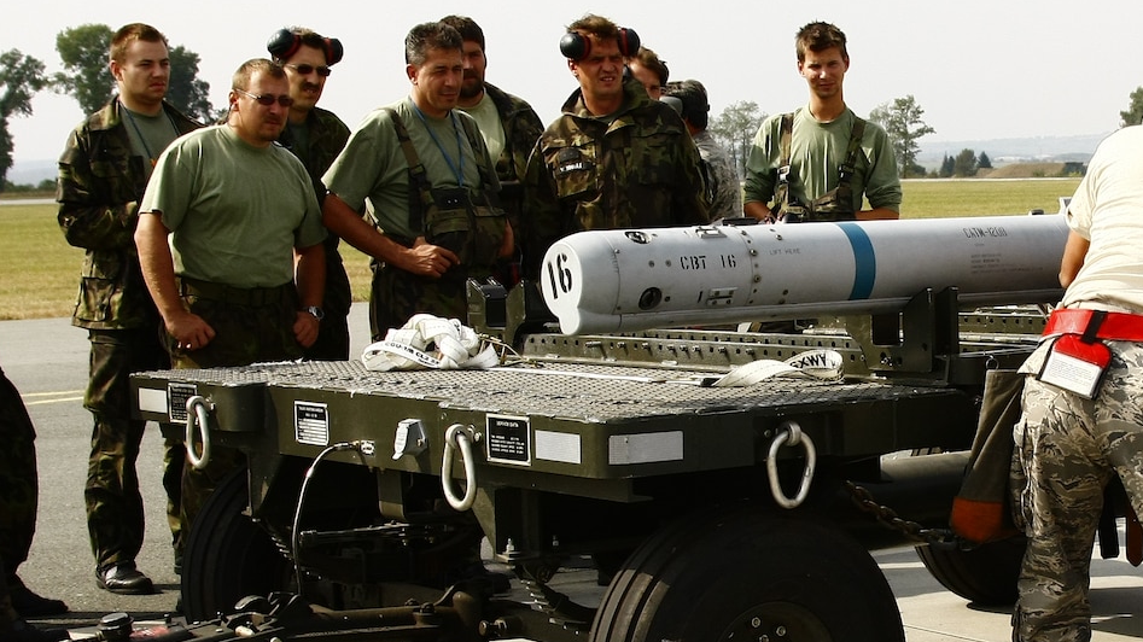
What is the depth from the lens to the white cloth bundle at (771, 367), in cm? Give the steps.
Edges: (716, 378), (843, 369)
True size across the line of sight ~ 34.0 cm
Size in the image = sqrt((843 - 716)**2 + (378 - 369)**2) = 127 px
Focal length ~ 2150 px
Depth = focal length * true size / size in the image = 2150 * 34.0 / 127 = 575.6 cm
